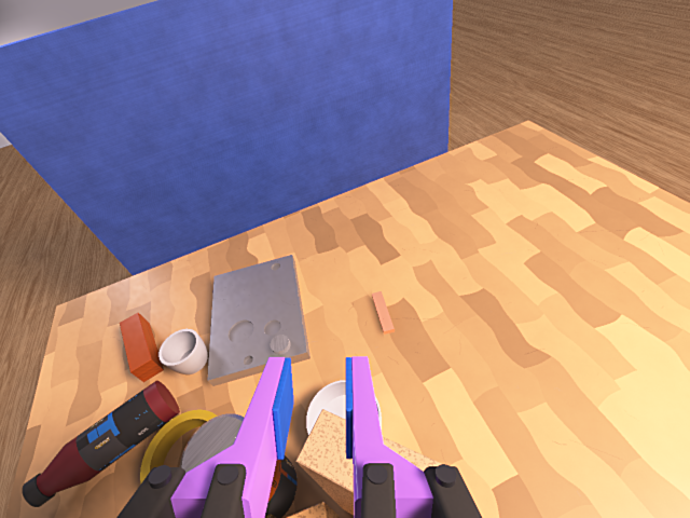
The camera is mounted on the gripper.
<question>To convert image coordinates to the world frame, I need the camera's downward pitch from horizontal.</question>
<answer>46 deg</answer>
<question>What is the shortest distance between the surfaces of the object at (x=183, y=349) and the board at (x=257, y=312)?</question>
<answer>0.6 cm</answer>
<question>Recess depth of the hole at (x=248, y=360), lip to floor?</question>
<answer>0.7 cm</answer>
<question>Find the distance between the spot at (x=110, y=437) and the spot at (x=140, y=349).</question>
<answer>11.9 cm</answer>
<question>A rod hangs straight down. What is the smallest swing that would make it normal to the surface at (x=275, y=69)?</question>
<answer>90 deg</answer>
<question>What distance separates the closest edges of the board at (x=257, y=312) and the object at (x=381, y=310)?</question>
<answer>10.1 cm</answer>
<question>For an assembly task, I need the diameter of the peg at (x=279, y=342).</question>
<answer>2.5 cm</answer>
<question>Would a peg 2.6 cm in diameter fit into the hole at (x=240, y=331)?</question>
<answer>yes</answer>
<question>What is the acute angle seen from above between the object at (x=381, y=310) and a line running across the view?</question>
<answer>79 deg</answer>
